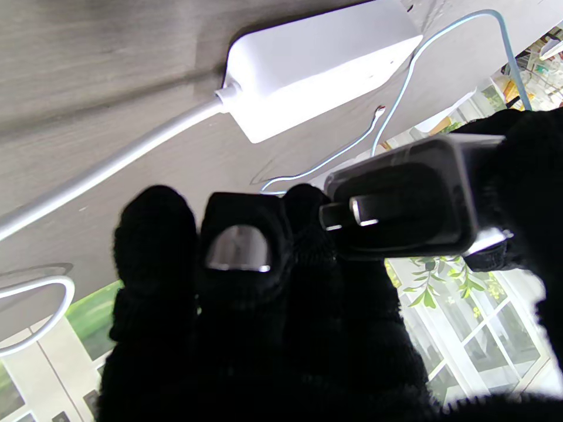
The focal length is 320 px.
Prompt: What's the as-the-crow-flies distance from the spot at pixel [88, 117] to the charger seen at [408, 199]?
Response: about 13.5 centimetres

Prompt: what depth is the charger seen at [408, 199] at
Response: about 8.5 centimetres

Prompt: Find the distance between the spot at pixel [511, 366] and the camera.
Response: about 84.5 centimetres

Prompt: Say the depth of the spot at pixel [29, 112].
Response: about 11.8 centimetres

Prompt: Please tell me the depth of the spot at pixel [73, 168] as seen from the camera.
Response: about 16.5 centimetres

